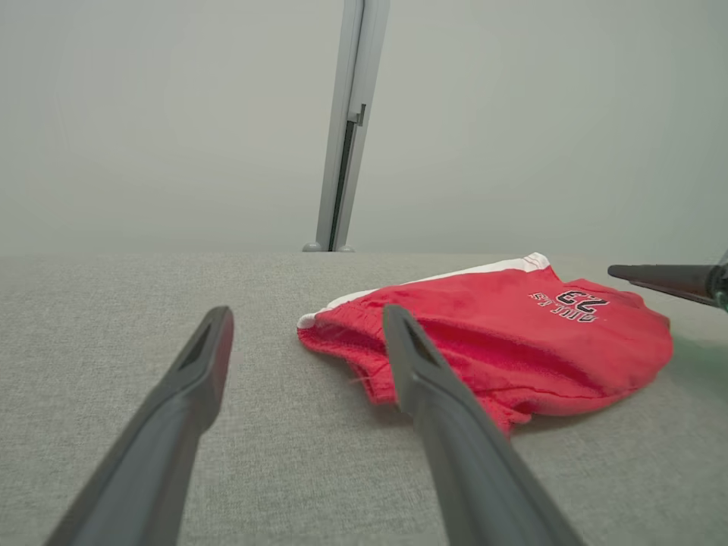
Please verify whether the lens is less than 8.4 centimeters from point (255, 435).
nope
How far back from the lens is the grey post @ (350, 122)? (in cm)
67.2 centimeters
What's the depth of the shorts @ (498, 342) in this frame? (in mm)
239 millimeters
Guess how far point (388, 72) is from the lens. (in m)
0.630 meters
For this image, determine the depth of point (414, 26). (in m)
0.609 meters
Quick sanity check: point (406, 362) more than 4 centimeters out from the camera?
yep
